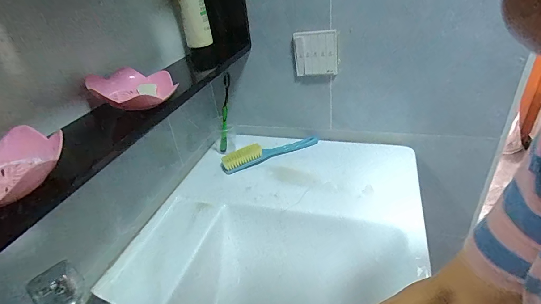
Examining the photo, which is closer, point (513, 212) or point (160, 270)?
point (513, 212)

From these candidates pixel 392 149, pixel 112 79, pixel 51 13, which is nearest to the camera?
pixel 51 13

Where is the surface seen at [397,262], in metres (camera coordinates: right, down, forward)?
(0.209, 0.182, 0.510)

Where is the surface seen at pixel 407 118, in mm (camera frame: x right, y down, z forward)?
(292, -72, 660)

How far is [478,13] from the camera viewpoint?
1.779ft

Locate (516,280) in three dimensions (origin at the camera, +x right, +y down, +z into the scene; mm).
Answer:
(182, 95, 228)

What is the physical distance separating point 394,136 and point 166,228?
0.511 m

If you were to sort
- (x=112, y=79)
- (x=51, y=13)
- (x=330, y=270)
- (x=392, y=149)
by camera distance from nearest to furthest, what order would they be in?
(x=51, y=13)
(x=112, y=79)
(x=330, y=270)
(x=392, y=149)

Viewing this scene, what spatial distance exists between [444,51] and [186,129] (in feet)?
1.805

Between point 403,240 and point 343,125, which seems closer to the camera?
point 403,240

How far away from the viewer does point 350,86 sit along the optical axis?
25.87 inches

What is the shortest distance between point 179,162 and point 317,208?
0.303 meters

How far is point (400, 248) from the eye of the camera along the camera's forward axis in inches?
20.17

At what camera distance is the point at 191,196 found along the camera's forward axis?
0.624 m

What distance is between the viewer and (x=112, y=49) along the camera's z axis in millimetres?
472

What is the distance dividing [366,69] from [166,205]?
0.486 metres

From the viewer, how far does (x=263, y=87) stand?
75.4cm

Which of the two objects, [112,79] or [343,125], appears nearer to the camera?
[112,79]

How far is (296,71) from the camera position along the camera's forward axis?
670 mm

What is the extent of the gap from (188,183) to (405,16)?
21.15 inches

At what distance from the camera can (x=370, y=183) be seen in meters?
0.599

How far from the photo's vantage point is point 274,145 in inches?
29.17

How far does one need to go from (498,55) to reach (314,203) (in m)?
0.433
